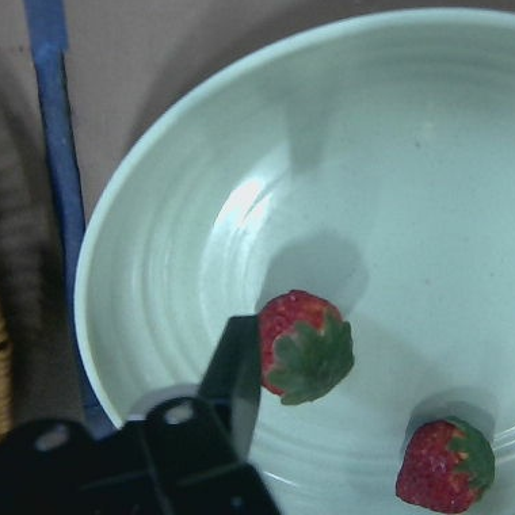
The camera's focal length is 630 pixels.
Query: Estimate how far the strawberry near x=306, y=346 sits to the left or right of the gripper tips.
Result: left by 24 mm
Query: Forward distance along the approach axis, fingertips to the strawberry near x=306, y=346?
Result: 24 mm
